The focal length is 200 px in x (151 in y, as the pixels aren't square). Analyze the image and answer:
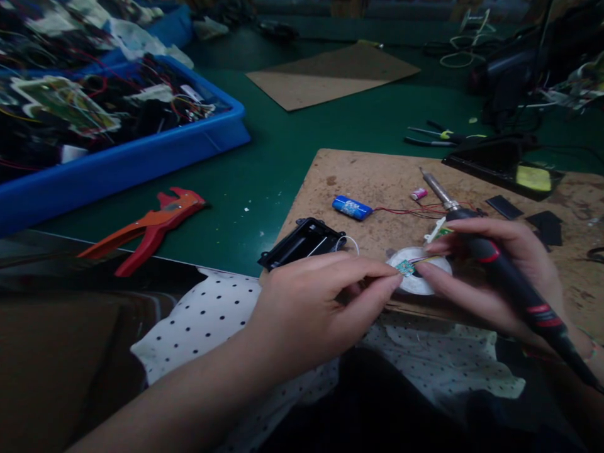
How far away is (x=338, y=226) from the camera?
0.265 m

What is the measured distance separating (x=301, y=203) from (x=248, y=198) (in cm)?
10.1

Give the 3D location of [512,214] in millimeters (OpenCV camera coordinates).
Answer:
(289, -24, 213)

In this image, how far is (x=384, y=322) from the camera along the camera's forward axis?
0.349 metres

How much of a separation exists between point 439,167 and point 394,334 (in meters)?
0.396

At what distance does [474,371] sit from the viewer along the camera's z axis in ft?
0.770

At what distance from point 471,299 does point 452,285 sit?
1.8 cm

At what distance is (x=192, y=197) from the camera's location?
349 millimetres

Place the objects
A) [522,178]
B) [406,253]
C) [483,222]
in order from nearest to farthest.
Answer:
[483,222]
[406,253]
[522,178]

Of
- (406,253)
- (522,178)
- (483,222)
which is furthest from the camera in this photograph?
(522,178)

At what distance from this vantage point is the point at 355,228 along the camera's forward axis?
10.12 inches

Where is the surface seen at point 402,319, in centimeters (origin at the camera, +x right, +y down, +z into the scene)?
(18.8, 23.6, 33.4)

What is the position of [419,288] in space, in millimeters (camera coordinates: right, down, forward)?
(102, 73, 152)

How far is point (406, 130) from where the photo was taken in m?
0.363

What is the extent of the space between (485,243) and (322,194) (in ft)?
0.736

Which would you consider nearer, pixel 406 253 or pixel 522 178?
pixel 406 253

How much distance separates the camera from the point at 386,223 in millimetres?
250

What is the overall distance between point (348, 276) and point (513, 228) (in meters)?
0.120

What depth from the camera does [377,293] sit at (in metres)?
0.135

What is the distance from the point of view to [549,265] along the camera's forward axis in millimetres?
101

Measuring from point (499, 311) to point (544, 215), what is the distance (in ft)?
0.753
